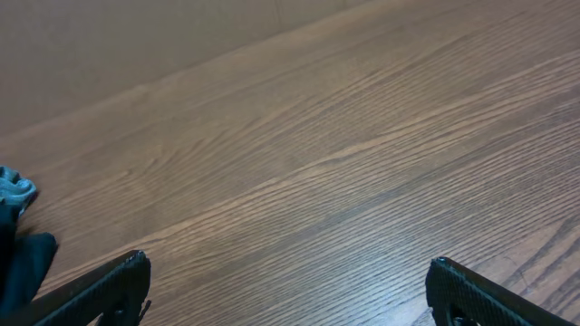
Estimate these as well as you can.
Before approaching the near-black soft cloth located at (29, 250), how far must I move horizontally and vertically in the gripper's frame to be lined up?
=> Go 25.3 cm left and 12.7 cm down.
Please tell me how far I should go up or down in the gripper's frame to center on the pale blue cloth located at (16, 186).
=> Go 11.0 cm down.
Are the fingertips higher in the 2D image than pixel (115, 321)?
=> Yes.
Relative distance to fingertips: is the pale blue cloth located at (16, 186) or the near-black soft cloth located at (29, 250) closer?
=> It's the near-black soft cloth that's closer.
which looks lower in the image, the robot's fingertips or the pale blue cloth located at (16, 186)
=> In the image, the robot's fingertips appear lower than the pale blue cloth located at (16, 186).
